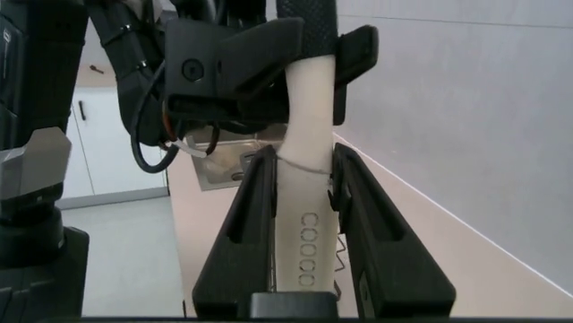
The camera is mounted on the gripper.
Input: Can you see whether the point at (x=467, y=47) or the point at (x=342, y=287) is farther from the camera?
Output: Looks like the point at (x=467, y=47).
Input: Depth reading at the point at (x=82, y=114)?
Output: I'd say 57.7 in.
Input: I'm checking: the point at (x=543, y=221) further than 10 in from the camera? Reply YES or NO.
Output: YES
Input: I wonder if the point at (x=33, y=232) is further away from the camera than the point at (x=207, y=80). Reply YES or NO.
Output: YES
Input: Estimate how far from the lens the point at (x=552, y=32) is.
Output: Its depth is about 19.0 in.
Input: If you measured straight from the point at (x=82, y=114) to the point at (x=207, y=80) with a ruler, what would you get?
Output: ~65.0 in
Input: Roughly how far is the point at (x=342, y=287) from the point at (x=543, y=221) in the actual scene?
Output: Approximately 15.9 in.
